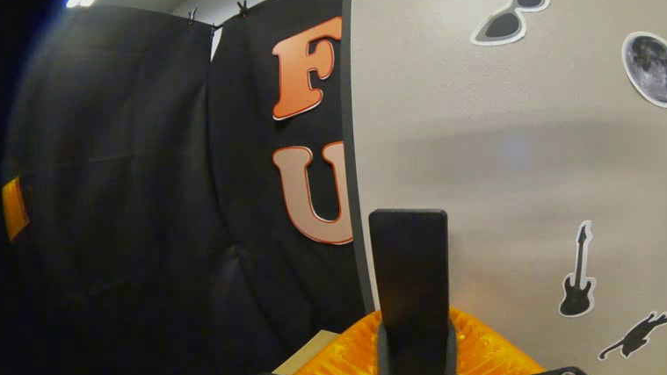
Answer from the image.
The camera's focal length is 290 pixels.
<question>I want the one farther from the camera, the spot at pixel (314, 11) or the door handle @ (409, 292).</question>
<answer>Looking at the spot at pixel (314, 11) and the door handle @ (409, 292), the one further back is the spot at pixel (314, 11).</answer>
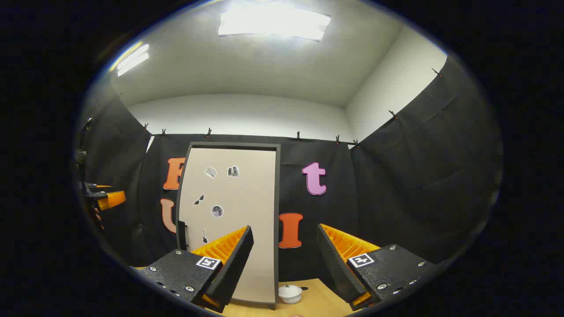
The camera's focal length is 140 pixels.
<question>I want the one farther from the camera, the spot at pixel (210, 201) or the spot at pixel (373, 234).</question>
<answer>Looking at the spot at pixel (210, 201) and the spot at pixel (373, 234), the one further back is the spot at pixel (373, 234).</answer>
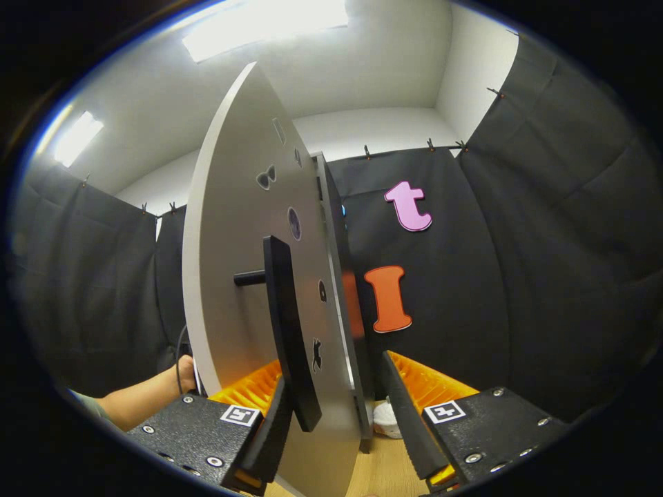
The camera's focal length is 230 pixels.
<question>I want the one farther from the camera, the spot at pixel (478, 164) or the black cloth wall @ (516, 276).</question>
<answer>Looking at the spot at pixel (478, 164) and the black cloth wall @ (516, 276), the one further back is the spot at pixel (478, 164).</answer>
